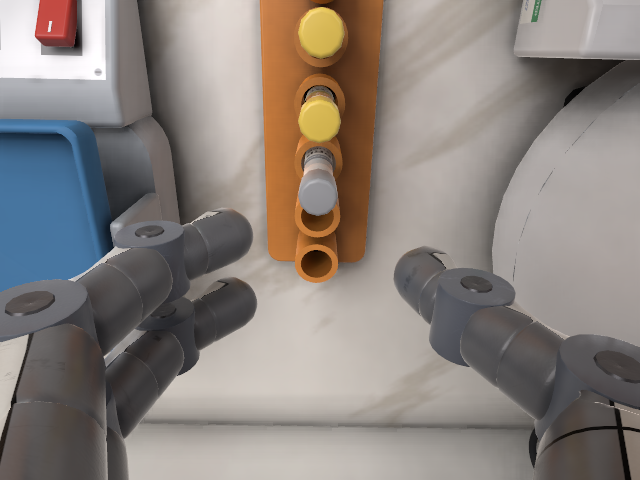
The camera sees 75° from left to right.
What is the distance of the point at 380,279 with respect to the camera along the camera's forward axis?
0.339m

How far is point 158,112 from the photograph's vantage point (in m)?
0.285

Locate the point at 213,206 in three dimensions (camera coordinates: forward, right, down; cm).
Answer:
(31.3, -8.0, -2.5)

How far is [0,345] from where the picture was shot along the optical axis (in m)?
0.064

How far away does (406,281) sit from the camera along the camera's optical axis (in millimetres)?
118

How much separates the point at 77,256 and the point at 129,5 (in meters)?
0.146

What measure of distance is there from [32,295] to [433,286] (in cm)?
8.8

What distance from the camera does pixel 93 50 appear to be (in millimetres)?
225

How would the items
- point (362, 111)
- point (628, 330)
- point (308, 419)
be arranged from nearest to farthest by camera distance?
point (628, 330) → point (362, 111) → point (308, 419)

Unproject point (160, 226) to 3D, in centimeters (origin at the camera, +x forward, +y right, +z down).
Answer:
(10.4, -4.0, -0.3)

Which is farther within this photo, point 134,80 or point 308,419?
point 308,419

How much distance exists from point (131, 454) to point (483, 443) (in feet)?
1.046

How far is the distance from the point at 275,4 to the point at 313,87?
0.181ft

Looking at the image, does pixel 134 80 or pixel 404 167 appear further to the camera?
pixel 404 167

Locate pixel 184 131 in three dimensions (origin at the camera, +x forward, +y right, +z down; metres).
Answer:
(0.290, -0.094, -0.075)

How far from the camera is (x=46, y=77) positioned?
22.6cm

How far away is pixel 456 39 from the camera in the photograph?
0.267m

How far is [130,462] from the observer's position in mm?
363

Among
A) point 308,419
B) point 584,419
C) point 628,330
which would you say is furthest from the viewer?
point 308,419

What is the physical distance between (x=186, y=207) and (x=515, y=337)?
0.270 m

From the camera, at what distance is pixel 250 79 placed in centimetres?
27.6

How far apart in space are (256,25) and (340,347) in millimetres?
259

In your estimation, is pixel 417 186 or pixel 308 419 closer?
pixel 417 186
